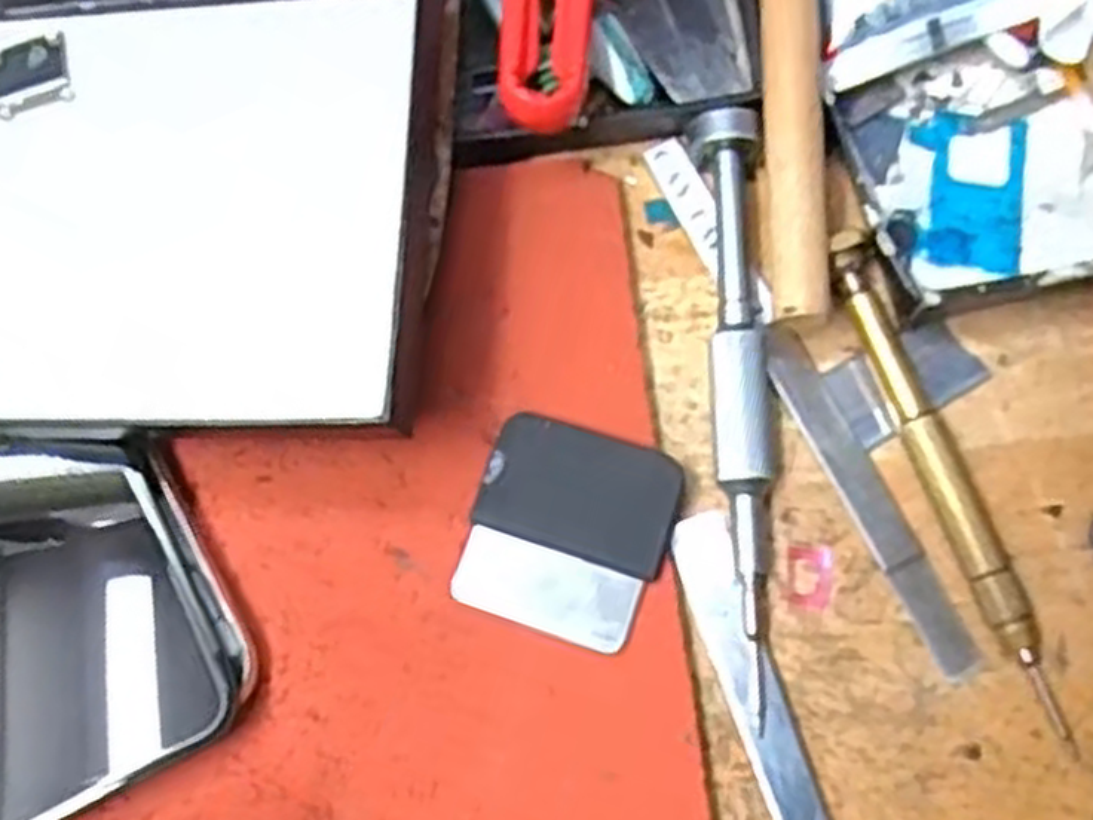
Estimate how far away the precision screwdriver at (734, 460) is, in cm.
24.2
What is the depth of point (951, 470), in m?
0.233
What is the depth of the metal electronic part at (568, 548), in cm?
23.7
